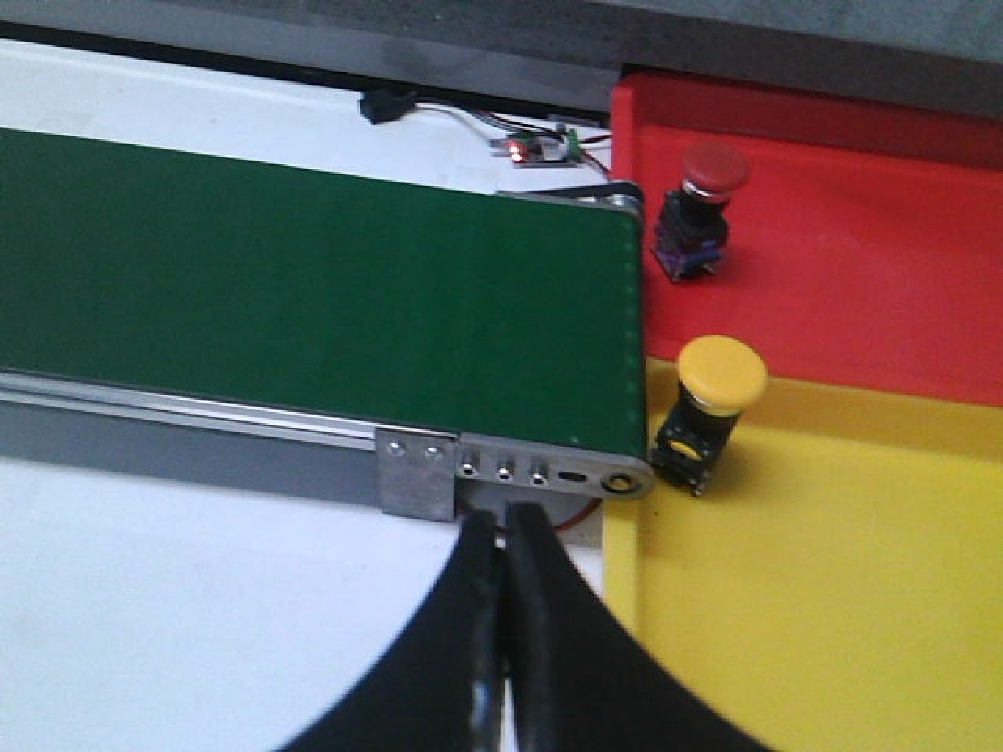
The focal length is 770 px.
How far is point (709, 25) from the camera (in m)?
0.490
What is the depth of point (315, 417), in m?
0.311
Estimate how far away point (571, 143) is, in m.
0.533
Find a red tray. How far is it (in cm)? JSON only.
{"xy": [858, 278], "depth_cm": 47.8}
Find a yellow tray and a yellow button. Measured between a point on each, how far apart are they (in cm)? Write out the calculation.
Yellow tray: at (820, 596), depth ≈ 35.0 cm
Yellow button: at (723, 372), depth ≈ 32.9 cm
Gap in the image plane ≈ 11.3 cm
Depth gap = 35.0 − 32.9 = 2.1 cm
Straight-line distance = √(gap in the image plane² + depth gap²) = √(11.3² + 2.1²) = 11.5 cm
